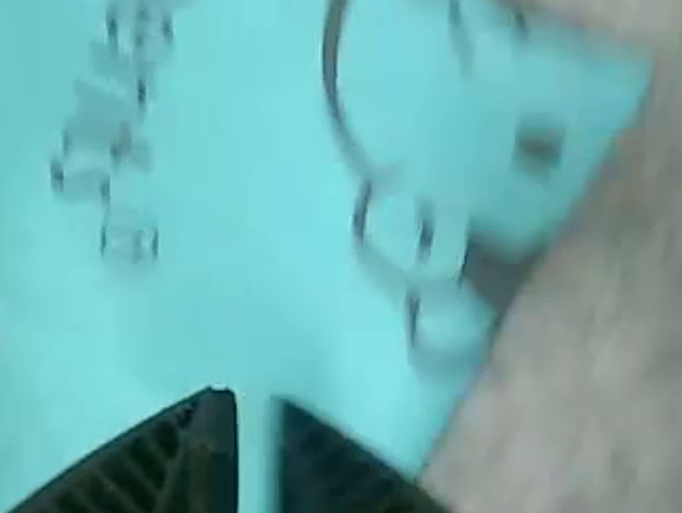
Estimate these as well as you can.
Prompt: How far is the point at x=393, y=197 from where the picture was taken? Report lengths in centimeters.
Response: About 20.9 cm.

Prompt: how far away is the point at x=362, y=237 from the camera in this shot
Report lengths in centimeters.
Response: I'd say 21.0 cm.

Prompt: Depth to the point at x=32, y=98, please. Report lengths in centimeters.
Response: About 19.9 cm.

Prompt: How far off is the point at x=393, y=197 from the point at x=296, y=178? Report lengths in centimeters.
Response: About 2.2 cm apart.

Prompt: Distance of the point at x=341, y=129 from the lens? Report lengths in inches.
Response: About 8.1 in.

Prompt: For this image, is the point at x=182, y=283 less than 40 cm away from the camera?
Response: yep

